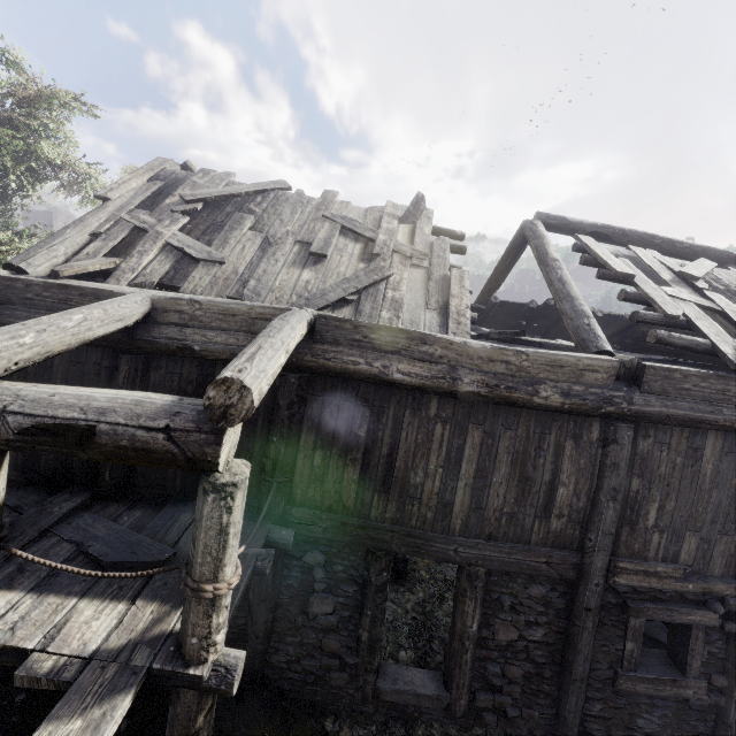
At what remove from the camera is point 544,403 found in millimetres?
5199

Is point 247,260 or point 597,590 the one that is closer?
point 597,590

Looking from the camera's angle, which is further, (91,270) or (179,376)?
(91,270)

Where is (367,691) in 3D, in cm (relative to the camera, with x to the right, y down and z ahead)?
(-1, 507, 577)

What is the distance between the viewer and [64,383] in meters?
5.38

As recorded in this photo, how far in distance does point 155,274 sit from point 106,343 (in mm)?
1663

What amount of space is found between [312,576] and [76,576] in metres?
2.99

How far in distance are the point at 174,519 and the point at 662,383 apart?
7071 mm

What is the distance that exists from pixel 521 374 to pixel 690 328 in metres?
3.46

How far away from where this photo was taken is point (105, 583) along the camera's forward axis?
397 cm

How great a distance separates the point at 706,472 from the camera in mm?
5309

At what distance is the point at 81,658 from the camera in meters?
3.25

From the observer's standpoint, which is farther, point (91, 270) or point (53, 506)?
point (91, 270)

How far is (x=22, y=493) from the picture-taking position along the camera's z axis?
5.27 meters

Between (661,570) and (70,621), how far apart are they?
24.6 ft

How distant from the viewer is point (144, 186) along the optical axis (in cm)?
809

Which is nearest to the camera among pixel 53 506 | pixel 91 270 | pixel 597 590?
pixel 53 506

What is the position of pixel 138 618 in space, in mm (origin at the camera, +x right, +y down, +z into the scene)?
(-2278, 2484, 3654)

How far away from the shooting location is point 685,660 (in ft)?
18.5

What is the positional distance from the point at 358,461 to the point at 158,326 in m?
3.44

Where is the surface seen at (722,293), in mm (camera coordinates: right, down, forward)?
(7001, -1464, 7262)

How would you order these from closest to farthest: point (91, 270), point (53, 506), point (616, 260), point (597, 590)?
1. point (53, 506)
2. point (597, 590)
3. point (91, 270)
4. point (616, 260)

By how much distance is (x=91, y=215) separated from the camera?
22.7ft
